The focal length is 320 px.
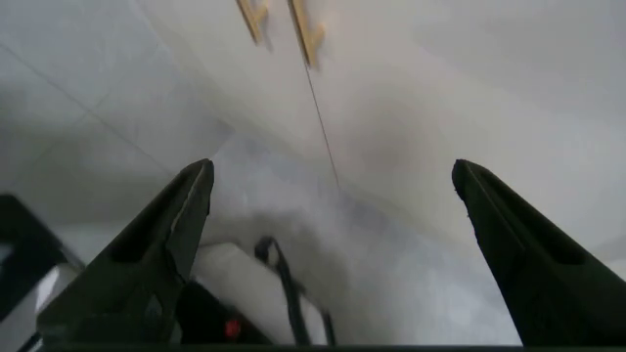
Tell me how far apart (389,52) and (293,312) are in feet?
1.441

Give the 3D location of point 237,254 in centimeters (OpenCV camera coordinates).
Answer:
(-15.2, 15.8, 64.1)

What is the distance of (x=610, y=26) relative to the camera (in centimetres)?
16.3

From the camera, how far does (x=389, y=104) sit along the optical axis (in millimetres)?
328

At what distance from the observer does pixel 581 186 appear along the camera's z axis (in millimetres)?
255

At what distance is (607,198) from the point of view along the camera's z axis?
24.9 centimetres

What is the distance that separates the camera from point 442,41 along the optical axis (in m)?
0.230

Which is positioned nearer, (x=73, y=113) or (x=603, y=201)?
(x=603, y=201)

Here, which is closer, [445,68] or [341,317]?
[445,68]

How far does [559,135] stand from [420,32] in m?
0.126

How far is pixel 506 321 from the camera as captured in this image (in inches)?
26.28

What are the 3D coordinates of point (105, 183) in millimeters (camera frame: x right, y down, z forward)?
(-484, 17, 740)

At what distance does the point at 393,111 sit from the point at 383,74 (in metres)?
0.049

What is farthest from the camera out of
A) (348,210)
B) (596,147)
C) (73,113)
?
(348,210)

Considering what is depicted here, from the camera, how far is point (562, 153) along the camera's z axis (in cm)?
24.1

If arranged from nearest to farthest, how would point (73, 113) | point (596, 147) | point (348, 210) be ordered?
point (596, 147), point (73, 113), point (348, 210)

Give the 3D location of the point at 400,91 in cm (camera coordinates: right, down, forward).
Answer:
(8.3, -8.0, 30.2)

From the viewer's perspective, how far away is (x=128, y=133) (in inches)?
28.47

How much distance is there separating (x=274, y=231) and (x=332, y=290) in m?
0.223

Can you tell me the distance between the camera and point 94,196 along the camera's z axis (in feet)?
2.411

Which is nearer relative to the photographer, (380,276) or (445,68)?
(445,68)

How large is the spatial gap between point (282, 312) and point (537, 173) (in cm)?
44.2

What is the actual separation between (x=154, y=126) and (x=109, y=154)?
0.115 metres
